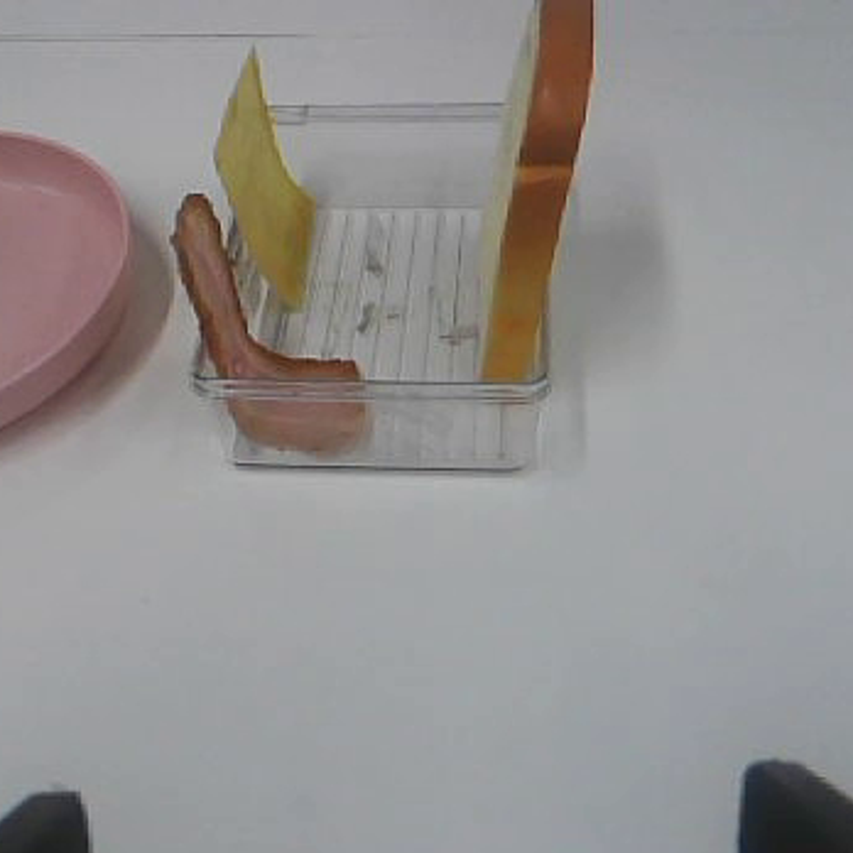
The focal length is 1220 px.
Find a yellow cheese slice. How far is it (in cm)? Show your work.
Location: (273, 207)
Endpoints: (231, 97), (305, 291)
Size in pixels = sqrt((305 - 231)^2 + (291 - 97)^2) = 208 px
Physical size ≈ 8.9 cm
Depth = focal length * physical size / size in pixels = 1220 * 8.9 / 208 = 52.2 cm
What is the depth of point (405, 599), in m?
0.437
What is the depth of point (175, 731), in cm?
40.6
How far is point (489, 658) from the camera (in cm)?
41.8
